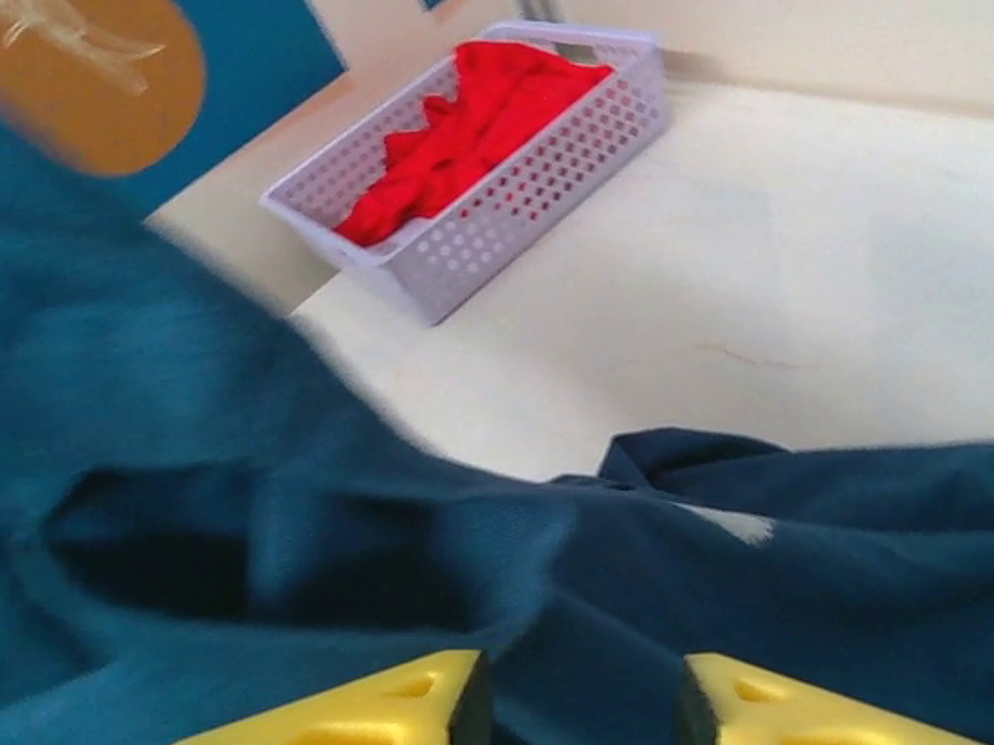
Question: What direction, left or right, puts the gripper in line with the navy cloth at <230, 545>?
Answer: I'd say left.

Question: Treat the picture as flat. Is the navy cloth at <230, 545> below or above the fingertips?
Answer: The navy cloth at <230, 545> appears above the fingertips in the picture.

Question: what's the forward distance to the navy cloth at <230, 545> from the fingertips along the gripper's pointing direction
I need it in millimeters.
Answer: I'd say 21 millimeters.

